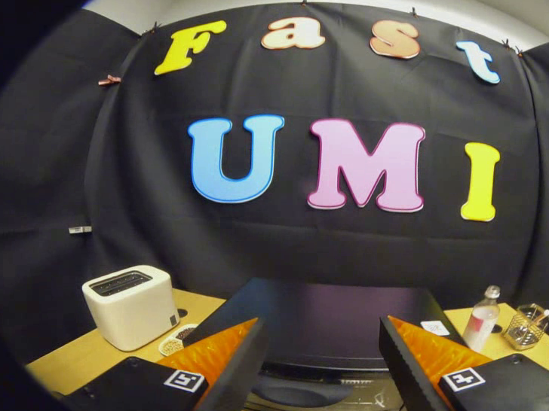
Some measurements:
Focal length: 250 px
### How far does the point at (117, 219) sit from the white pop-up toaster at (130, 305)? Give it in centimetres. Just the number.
54

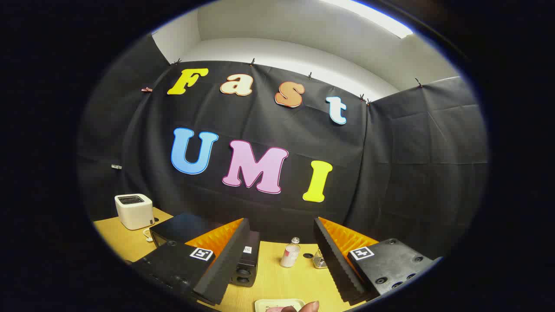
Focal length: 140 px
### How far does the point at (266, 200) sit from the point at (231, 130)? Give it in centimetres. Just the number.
49

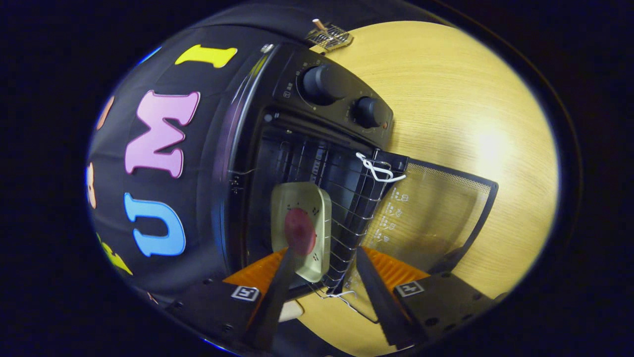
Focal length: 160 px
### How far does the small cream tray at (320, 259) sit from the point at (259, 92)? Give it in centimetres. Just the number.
20

